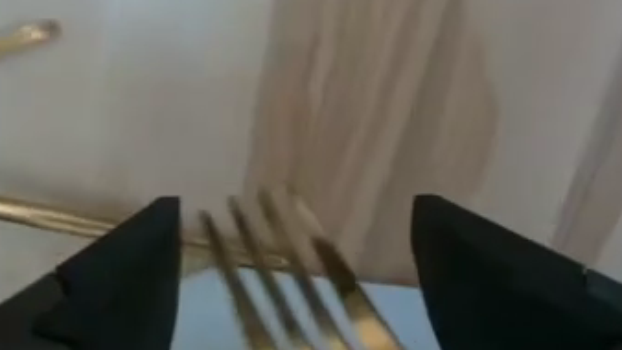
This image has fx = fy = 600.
point (83, 89) distance to camera (inches) = 6.0
point (203, 113) distance from viewpoint (inches) = 6.1
lens-to-point (501, 286) distance (inches) = 3.2
lens-to-point (164, 118) distance (inches) = 6.1
point (199, 139) z distance from camera (inches) = 6.2
true distance point (199, 139) to point (210, 4) (inches) = 1.4
